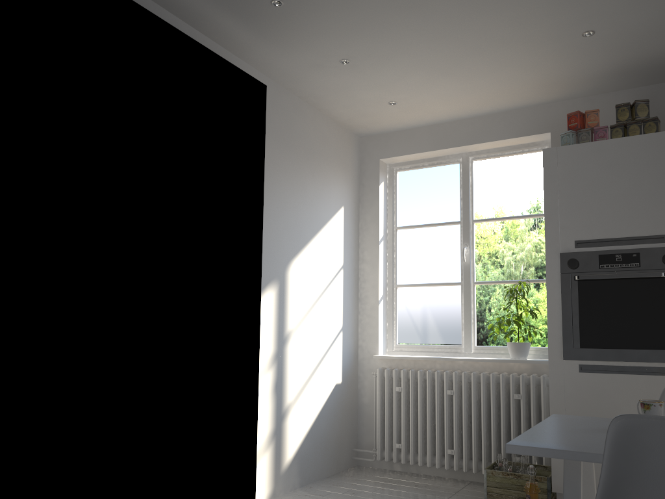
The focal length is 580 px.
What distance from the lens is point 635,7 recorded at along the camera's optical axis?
279 cm

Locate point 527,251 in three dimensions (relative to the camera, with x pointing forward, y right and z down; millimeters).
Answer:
(11912, 4040, -432)

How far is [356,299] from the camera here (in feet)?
14.7

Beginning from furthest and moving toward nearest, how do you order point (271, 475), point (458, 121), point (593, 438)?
point (458, 121) → point (271, 475) → point (593, 438)

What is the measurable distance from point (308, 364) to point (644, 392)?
1.98m

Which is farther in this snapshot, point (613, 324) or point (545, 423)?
point (613, 324)

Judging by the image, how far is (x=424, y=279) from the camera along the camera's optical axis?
4466 mm

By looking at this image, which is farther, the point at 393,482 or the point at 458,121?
the point at 458,121

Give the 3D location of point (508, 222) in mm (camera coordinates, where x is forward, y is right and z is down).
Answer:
(12005, 3665, -1032)

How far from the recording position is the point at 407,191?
4.62m

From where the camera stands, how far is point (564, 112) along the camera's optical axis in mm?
3884

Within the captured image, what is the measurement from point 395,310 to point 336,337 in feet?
1.98

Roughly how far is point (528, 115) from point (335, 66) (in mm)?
1464

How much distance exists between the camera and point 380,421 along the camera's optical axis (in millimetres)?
4172

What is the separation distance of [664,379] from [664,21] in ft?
6.00

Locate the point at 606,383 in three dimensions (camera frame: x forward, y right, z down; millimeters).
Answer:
(3129, 1488, 607)

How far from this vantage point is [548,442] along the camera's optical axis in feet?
5.59

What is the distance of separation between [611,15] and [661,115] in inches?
40.6

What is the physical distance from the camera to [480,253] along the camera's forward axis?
11.9 m

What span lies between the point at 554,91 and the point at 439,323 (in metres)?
1.80

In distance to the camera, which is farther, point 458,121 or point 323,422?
point 458,121

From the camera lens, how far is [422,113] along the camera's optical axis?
13.6ft

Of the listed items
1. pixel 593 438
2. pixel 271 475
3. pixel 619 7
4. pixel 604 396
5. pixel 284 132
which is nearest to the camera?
pixel 593 438
